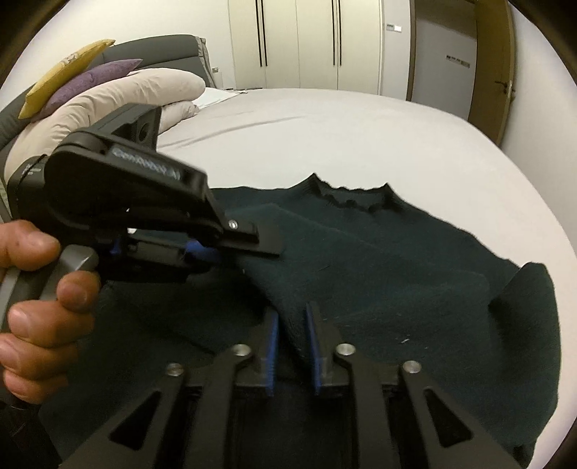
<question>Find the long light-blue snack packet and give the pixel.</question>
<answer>not found</answer>
<question>The dark green knitted sweater @ x=379, y=260 to the surface at x=230, y=143, how far, in centimeters? No need to be exact.</question>
<answer>~42 centimetres</answer>
<question>how far away is the white bed @ x=324, y=137 from the camera in this shot
(in centimeters) No need to be exact.</question>
<answer>~43 centimetres</answer>
